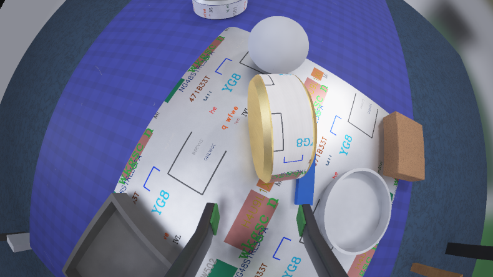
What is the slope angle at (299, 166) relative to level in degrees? 55
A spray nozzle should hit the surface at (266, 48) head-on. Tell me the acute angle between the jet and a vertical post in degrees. 62
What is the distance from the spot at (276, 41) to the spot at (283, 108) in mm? 87
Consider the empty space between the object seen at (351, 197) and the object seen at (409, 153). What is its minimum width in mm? 15
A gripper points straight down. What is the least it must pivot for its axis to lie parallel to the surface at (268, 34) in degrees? 52
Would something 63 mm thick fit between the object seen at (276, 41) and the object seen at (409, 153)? Yep
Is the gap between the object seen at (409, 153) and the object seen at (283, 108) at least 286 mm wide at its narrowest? Nope
